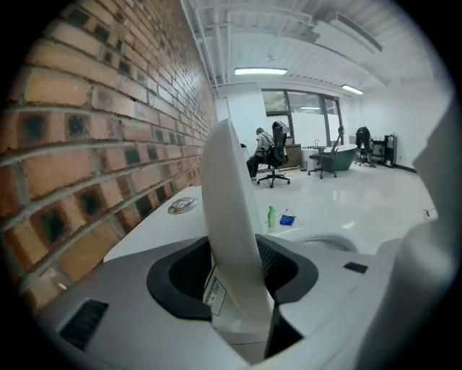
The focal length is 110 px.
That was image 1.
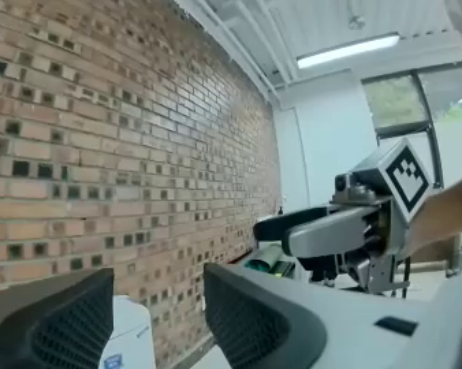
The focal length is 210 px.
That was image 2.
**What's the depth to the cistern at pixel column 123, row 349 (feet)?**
1.5 feet

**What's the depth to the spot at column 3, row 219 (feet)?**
1.1 feet

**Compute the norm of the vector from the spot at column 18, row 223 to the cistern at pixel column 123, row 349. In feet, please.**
1.6 feet

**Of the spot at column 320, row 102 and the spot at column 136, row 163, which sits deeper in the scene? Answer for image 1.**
the spot at column 320, row 102

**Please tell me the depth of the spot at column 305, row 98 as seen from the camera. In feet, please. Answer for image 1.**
9.4 feet

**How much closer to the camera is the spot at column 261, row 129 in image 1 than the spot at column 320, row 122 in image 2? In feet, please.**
2.6 feet

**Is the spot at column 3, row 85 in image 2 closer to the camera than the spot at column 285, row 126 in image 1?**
yep

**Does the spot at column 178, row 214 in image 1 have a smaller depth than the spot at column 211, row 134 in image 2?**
yep

